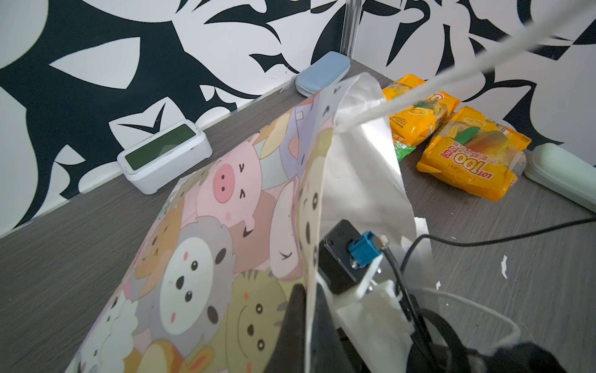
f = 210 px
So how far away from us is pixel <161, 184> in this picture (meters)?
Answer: 0.362 m
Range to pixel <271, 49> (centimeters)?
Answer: 51.0 cm
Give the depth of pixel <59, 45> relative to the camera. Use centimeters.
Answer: 28.3 cm
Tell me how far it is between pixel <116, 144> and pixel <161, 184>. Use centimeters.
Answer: 12.7 cm
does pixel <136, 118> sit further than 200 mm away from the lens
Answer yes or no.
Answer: Yes
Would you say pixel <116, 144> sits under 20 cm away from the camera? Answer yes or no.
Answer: No
